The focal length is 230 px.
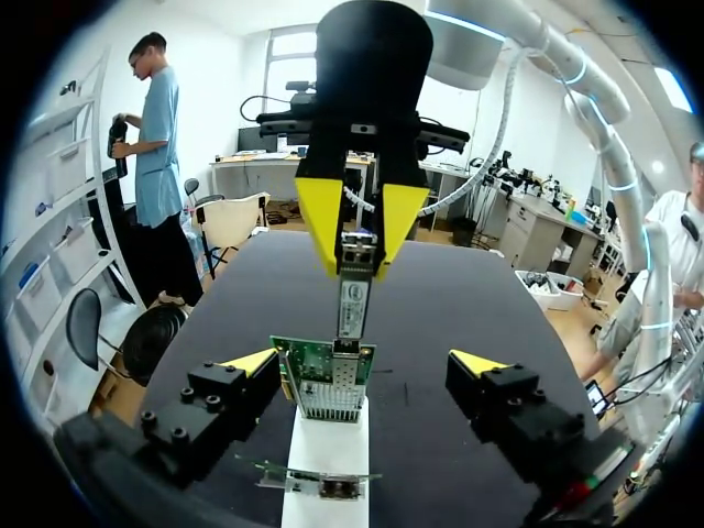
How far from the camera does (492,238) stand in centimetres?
220.9

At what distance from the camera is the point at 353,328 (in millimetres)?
132

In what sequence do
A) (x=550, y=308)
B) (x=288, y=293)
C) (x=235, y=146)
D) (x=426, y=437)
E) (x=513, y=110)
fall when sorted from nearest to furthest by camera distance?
1. (x=426, y=437)
2. (x=288, y=293)
3. (x=550, y=308)
4. (x=513, y=110)
5. (x=235, y=146)

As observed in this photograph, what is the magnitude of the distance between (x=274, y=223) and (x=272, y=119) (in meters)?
2.570

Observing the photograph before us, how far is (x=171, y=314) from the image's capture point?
56.4 cm

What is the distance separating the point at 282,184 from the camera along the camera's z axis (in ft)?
8.831

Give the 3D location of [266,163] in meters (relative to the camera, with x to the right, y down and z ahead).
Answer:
(-0.951, -1.052, 1.990)

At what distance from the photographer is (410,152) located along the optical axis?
140 millimetres

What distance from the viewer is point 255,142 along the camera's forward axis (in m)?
2.424

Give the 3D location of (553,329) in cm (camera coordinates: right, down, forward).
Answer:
(39.8, 12.5, 34.6)

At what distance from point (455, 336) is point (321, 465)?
0.880 ft

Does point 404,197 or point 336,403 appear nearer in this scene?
point 404,197

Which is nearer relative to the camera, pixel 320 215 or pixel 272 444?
pixel 320 215

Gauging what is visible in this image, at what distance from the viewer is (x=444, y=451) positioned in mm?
184

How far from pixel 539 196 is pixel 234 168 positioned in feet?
12.834

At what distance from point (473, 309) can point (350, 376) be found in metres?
0.323

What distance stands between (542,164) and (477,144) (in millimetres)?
981

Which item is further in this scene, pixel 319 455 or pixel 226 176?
pixel 226 176

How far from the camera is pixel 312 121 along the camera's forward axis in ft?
0.440

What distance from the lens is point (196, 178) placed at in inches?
74.84

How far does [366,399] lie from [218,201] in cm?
121.4

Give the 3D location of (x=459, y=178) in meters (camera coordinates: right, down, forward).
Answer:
(1.122, -1.048, 2.373)

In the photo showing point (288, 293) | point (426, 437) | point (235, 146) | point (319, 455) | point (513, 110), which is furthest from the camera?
point (235, 146)
